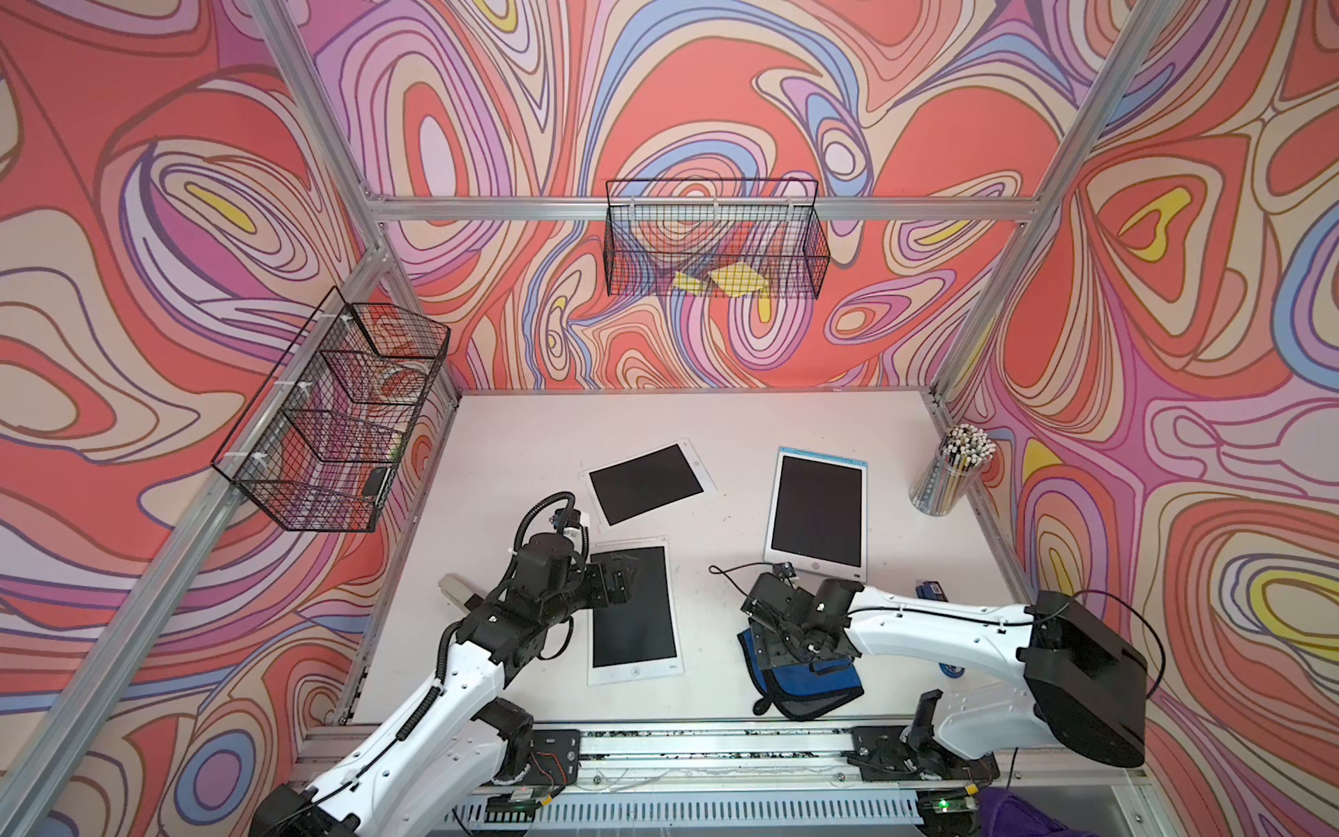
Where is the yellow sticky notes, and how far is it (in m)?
(736, 280), 0.930 m
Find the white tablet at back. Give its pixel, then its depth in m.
(655, 480), 1.073 m
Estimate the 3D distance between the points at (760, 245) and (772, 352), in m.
0.272
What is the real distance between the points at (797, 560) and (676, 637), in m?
0.272
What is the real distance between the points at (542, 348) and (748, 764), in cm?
90.5
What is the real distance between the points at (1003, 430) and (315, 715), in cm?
131.8
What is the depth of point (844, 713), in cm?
80.0
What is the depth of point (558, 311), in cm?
110.5
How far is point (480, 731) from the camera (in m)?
0.631
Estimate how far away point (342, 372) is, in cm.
81.2
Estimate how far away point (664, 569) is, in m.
0.940
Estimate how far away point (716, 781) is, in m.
0.740
